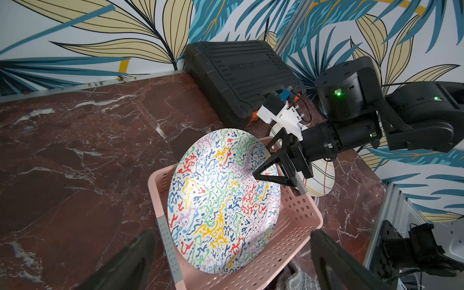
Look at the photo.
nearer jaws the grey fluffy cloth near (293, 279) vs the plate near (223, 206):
The plate
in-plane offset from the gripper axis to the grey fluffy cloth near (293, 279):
4.7 inches right, 10.6 inches down
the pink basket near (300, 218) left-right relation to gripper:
Right
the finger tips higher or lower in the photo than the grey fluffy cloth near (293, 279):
Higher
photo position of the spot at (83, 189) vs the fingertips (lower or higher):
Higher
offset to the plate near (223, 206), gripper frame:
0.6 inches left, 5.9 inches down, 6.4 inches forward
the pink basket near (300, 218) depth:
14.7 inches
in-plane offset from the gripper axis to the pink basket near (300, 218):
6.2 inches right, 8.7 inches down
